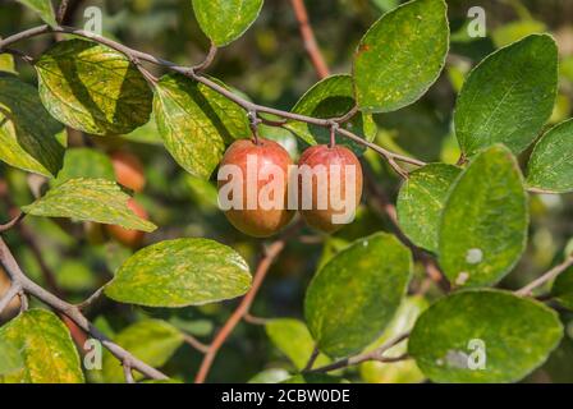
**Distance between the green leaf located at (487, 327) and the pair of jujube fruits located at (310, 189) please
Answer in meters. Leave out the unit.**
0.087

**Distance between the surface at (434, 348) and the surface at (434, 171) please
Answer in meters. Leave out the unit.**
0.070

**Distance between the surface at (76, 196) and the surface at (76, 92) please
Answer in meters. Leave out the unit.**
0.039

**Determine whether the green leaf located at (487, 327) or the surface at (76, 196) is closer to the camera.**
green leaf located at (487, 327)

